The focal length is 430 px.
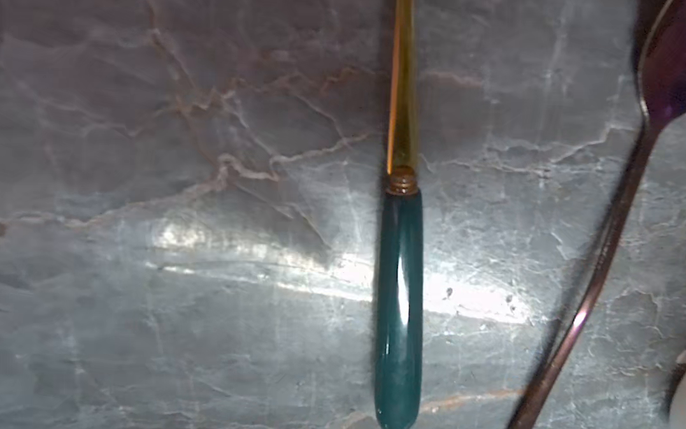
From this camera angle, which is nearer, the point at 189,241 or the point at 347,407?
the point at 189,241

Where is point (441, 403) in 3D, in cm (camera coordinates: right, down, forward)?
(3.7, 6.7, 15.4)

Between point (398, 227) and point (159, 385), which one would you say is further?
point (159, 385)

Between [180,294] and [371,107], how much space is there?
0.073 m

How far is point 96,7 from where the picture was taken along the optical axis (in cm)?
10.6

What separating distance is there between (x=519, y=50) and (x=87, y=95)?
4.02 inches

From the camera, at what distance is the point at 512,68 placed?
0.354 feet

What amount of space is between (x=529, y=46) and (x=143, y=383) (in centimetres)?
14.6

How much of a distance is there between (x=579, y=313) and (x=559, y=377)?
0.116ft

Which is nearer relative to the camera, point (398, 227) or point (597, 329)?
point (398, 227)

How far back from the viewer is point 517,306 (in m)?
0.138

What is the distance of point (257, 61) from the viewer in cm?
10.9

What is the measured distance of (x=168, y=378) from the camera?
5.72 inches

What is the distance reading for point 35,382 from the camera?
144 millimetres

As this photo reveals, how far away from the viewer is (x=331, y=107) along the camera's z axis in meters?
0.113

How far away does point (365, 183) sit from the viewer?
0.396 ft

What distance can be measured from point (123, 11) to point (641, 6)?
0.402 ft

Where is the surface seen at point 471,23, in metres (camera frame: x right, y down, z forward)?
(0.032, -0.044, 0.104)

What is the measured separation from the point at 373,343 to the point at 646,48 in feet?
0.371

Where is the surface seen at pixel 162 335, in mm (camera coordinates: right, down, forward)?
(-51, 34, 139)

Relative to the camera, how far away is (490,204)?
0.404 ft
